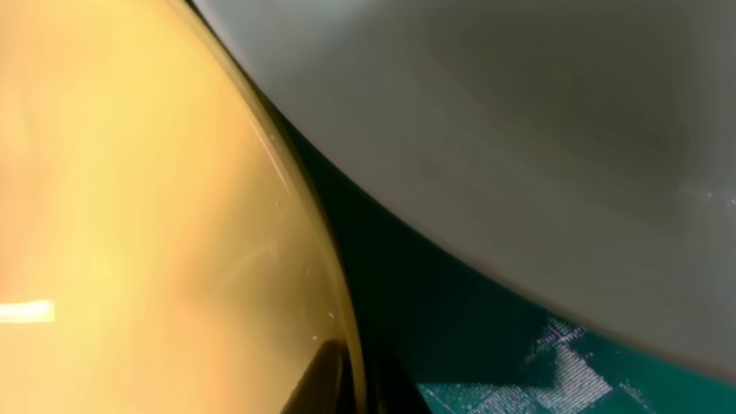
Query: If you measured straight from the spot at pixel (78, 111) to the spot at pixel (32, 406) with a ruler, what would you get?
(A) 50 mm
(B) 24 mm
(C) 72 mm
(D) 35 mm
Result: (C) 72 mm
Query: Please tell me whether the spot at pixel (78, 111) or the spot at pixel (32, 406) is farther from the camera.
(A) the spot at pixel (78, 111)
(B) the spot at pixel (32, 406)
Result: (B) the spot at pixel (32, 406)
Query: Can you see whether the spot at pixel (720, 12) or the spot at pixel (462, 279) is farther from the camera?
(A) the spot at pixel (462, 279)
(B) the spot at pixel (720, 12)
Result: (A) the spot at pixel (462, 279)
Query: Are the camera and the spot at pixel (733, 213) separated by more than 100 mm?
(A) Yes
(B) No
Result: (B) No
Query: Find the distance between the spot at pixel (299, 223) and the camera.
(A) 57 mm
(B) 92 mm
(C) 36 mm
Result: (B) 92 mm
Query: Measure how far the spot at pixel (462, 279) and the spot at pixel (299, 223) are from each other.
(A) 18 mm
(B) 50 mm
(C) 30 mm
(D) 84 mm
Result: (C) 30 mm
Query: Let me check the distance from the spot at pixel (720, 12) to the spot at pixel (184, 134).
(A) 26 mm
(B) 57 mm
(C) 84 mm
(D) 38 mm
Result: (C) 84 mm
